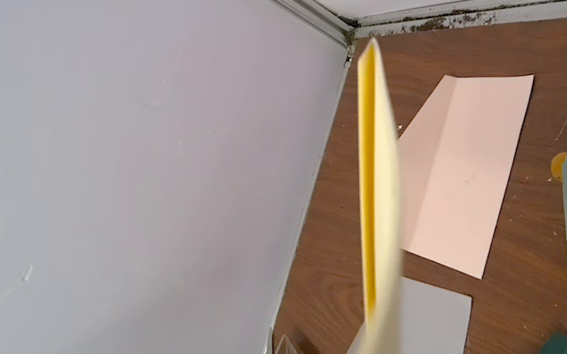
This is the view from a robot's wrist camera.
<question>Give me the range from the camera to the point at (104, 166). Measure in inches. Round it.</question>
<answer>~26 in.</answer>
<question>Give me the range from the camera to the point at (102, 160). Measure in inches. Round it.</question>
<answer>~26 in.</answer>
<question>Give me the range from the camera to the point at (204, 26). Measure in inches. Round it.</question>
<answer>~27 in.</answer>
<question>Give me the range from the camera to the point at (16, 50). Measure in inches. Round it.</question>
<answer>~23 in.</answer>
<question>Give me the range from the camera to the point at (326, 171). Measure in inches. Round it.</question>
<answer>~29 in.</answer>
